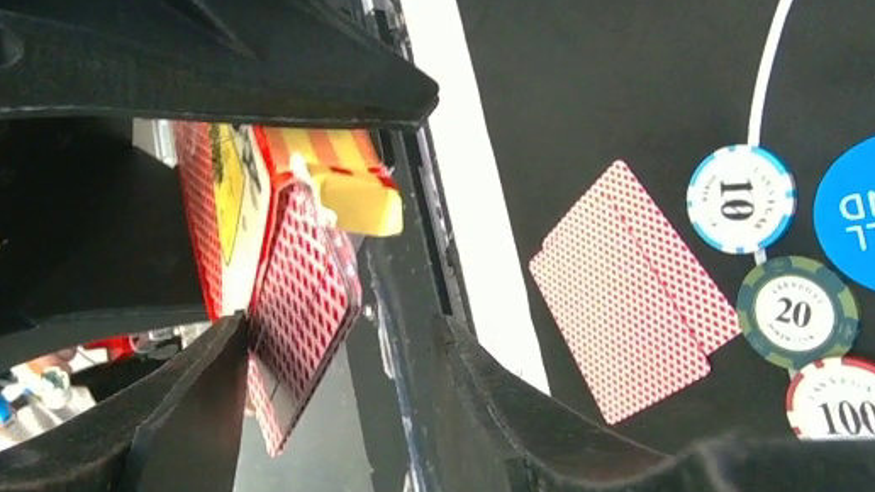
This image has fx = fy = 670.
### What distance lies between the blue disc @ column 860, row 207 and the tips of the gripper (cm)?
That's about 17.5 cm.

